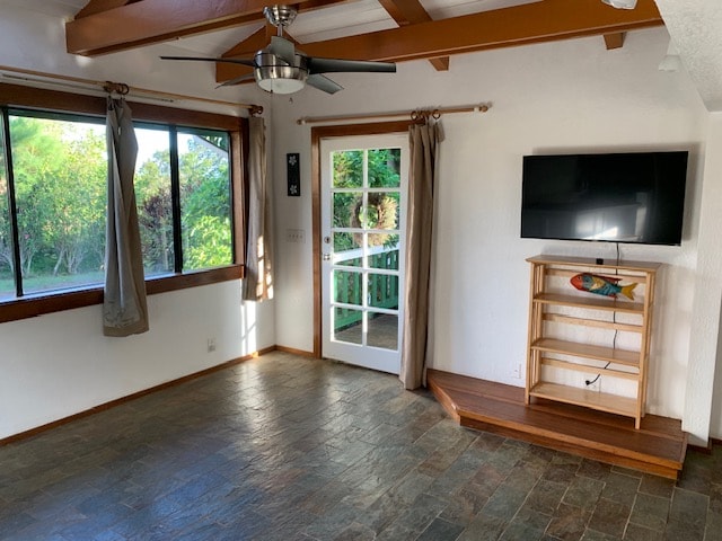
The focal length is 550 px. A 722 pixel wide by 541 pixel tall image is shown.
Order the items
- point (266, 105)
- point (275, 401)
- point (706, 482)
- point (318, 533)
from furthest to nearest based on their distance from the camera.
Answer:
point (266, 105)
point (275, 401)
point (706, 482)
point (318, 533)

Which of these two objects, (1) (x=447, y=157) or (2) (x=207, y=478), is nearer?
(2) (x=207, y=478)

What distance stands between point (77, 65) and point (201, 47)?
1.06 meters

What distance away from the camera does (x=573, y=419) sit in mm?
3525

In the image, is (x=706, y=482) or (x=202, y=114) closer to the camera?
(x=706, y=482)

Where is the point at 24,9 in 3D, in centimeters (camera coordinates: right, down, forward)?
(-205, -159, 335)

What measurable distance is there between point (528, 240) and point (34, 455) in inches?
137

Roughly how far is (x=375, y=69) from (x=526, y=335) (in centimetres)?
231

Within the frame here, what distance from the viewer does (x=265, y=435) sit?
358 centimetres

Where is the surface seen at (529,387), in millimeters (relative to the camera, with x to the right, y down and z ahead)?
(1155, 800, 3768)

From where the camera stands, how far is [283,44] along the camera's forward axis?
231cm

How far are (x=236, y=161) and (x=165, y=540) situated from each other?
3.21 m

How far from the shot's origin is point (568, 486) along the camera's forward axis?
118 inches

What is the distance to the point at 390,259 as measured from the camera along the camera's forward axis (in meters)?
4.65

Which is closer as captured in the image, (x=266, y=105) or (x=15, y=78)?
(x=15, y=78)

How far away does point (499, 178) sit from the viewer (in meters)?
4.02

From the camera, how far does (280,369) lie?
488 centimetres

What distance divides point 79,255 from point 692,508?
157 inches

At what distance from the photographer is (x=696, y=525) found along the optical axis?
2.64 metres

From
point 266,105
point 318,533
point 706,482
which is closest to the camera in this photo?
point 318,533

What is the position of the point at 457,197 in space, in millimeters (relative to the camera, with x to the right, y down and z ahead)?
(742, -559, 4230)

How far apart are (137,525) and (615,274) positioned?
312 centimetres

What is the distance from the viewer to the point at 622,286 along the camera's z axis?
3492mm
